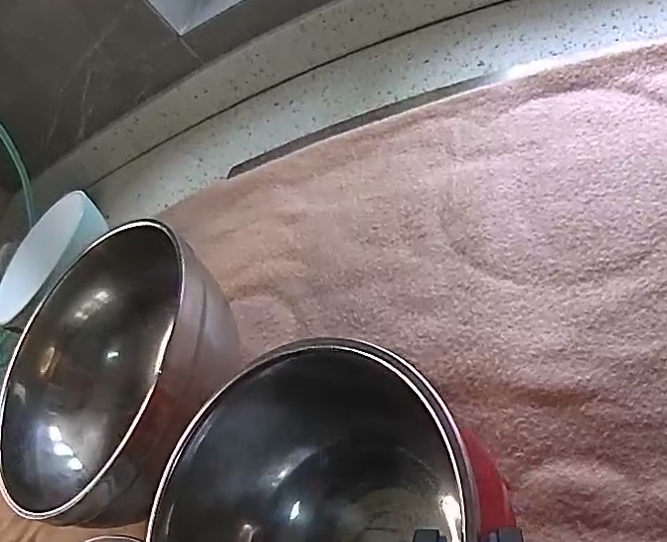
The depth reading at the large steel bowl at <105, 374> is 30.0 centimeters.
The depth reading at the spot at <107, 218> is 58.9 centimeters.
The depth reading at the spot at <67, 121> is 61.3 centimeters.
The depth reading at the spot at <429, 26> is 45.9 centimeters.
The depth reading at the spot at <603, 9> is 36.6 centimeters.
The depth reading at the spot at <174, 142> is 59.3 centimeters.
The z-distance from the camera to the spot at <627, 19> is 34.8 centimeters.
